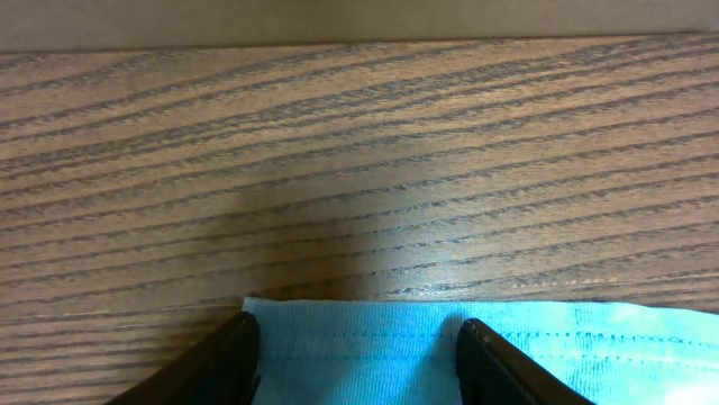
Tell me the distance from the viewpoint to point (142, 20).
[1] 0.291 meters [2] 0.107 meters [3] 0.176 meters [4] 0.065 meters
2
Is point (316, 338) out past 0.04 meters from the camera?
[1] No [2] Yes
2
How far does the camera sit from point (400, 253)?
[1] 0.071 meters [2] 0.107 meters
2
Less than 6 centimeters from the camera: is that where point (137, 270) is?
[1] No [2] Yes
1
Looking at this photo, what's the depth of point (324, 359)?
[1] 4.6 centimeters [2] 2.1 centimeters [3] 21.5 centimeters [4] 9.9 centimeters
4
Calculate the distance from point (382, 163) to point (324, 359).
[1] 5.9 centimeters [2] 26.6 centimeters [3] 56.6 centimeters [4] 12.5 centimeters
1
